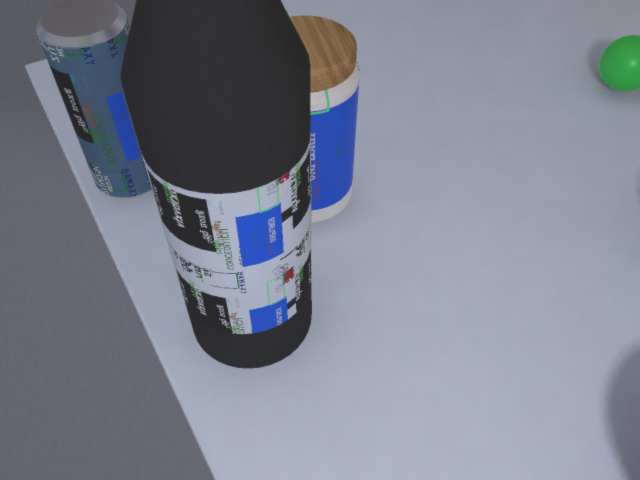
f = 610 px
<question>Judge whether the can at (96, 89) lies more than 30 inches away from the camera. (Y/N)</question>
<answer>N</answer>
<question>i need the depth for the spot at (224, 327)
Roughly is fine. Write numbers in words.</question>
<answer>thirteen inches</answer>
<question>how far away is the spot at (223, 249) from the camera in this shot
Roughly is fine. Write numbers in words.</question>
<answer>eleven inches</answer>
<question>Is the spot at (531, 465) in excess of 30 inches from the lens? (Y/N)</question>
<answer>N</answer>
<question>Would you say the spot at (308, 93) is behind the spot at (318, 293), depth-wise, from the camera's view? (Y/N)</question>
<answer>N</answer>
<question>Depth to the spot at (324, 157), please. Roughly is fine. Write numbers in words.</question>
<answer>fifteen inches</answer>
